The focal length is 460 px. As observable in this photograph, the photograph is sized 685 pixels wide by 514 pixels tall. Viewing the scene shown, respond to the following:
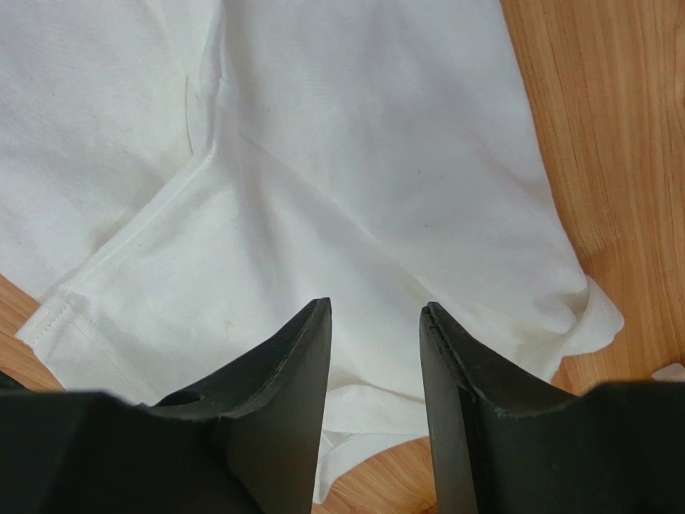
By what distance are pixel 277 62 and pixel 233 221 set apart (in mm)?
71

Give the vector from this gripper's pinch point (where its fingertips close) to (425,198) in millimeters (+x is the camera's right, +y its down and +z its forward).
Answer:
(29, -44, 64)

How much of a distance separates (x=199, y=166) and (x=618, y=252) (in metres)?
0.222

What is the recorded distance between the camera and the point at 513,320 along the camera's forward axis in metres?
0.255

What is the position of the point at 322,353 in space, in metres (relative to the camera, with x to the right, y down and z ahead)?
(-0.005, 0.027, 0.131)

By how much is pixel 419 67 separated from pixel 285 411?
0.483 ft

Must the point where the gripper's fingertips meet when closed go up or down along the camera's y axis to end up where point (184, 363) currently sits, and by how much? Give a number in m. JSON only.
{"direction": "down", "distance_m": 0.040}

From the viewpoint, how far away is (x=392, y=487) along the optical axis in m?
0.346

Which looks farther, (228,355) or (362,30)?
(228,355)

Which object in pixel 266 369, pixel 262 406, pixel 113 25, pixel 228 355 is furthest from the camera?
pixel 228 355

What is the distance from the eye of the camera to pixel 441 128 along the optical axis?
19.5cm

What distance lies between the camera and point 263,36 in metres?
0.169

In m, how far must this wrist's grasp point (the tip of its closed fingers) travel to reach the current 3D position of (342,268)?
0.082

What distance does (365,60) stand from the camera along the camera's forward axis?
0.581 ft

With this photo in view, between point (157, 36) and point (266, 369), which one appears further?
point (157, 36)

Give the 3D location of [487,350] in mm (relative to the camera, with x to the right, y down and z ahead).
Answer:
(32, 20, 98)

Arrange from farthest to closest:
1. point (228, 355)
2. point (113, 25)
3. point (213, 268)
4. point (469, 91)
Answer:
point (228, 355) → point (213, 268) → point (469, 91) → point (113, 25)

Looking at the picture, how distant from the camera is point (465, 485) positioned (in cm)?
7.3

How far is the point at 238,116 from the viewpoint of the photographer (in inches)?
7.24

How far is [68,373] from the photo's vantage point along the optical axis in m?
0.246

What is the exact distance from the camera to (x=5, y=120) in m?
0.176

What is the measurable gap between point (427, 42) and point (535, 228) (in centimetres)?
10.8

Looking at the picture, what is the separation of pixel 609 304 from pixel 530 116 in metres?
0.129

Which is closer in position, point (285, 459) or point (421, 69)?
point (285, 459)

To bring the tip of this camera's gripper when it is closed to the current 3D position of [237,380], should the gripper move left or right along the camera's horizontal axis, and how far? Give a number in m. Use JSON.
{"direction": "left", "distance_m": 0.029}

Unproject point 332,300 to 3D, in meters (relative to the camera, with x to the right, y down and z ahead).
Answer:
(-0.004, 0.023, 0.240)

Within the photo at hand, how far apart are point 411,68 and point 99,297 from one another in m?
0.174
